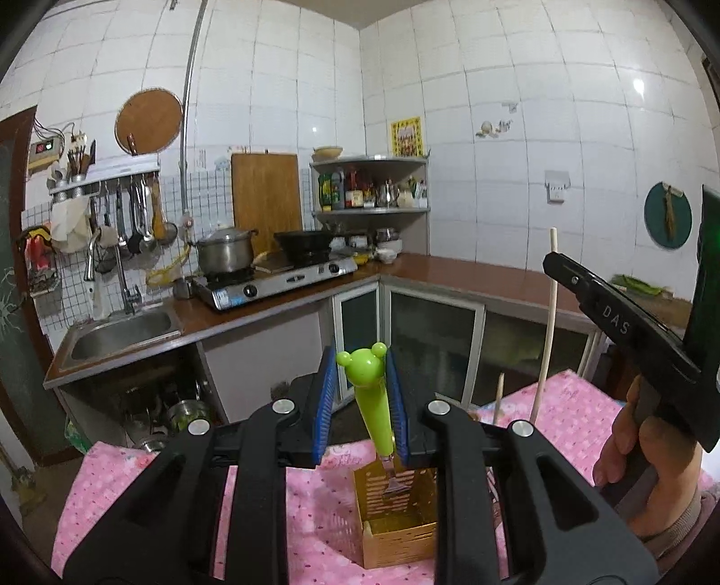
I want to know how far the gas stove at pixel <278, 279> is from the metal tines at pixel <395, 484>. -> 93.4cm.
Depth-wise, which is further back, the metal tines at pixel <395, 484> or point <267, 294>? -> Point <267, 294>.
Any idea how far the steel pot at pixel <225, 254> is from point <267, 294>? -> 23.7cm.
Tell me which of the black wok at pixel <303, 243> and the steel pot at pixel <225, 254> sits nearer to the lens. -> The steel pot.
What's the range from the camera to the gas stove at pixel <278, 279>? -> 106.6cm.
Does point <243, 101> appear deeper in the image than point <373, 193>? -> Nope.
